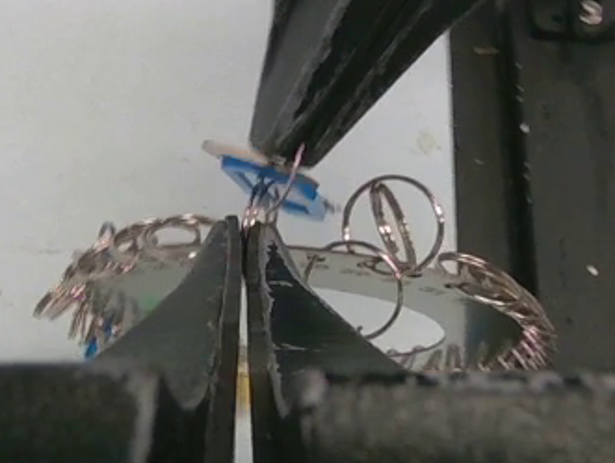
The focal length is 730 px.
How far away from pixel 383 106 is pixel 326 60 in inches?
12.81

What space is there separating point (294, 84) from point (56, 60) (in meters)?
0.35

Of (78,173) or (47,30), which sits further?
(47,30)

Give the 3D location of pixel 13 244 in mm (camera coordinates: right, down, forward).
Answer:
(-164, 7, 395)

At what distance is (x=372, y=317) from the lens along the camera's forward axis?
371 millimetres

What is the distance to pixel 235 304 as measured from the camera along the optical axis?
0.10m

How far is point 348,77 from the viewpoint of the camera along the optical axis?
12.8 centimetres

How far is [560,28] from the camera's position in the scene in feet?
1.50

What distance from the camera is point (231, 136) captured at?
0.43m

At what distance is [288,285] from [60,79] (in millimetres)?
371

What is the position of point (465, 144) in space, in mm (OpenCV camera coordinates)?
(94, -53, 440)

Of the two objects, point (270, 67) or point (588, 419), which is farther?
point (270, 67)

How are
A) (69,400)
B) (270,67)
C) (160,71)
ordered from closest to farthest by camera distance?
(69,400), (270,67), (160,71)

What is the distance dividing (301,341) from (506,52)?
417 mm

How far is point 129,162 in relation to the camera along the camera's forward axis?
1.368 feet

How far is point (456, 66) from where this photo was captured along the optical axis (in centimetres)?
46.1

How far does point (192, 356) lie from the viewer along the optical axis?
8.3 centimetres

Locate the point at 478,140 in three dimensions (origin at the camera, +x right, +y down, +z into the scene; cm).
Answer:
(10.2, -5.6, 44.2)

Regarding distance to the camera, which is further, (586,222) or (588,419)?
(586,222)

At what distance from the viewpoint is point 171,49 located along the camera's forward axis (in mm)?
446

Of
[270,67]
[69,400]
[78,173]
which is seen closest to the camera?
[69,400]

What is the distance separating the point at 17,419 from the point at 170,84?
1.384 ft

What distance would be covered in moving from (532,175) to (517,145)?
0.02 m
